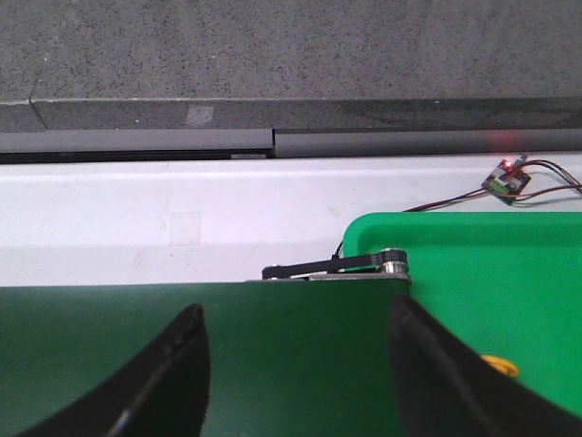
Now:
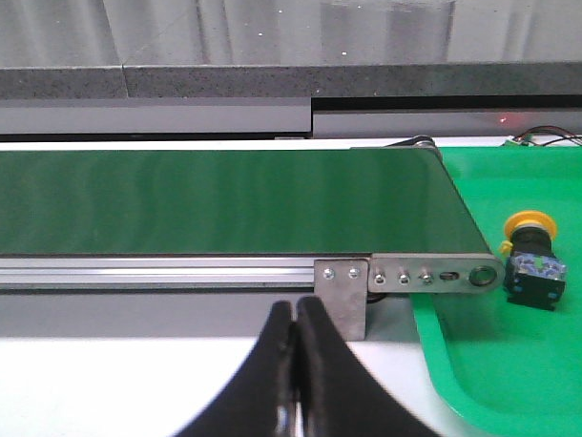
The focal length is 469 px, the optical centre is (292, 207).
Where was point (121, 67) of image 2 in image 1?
[28, 102]
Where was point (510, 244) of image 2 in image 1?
hidden
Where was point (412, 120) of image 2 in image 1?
[390, 140]
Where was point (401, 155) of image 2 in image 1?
[366, 290]
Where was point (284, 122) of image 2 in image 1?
[241, 142]
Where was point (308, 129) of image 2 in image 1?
[270, 147]
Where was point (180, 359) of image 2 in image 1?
out of view
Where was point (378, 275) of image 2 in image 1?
out of view
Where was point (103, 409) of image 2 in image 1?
out of view
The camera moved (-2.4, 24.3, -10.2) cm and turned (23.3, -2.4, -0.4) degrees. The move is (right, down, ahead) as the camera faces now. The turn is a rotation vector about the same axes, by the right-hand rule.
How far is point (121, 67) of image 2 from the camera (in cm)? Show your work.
Match in image 1: (28, 102)
Lens distortion: small
Without the rotation = (28, 102) rotated by (-23.3, 2.4, 0.4) degrees = (55, 294)
Shift in y = 294 - 67 = 227 px
Pixels from centre = 294 - 207 = 87 px
Depth = (focal length · move down - pixels from centre · move ahead) / shift = (469 · 24.3 - 87 · (-10.2)) / 227 = (11396.7 - (-887.4)) / 227 = 12284.1 / 227 = 54.1 cm
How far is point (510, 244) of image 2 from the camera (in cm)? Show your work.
Match in image 1: hidden, so can't triangulate
Estimated depth ≈ 35.6 cm
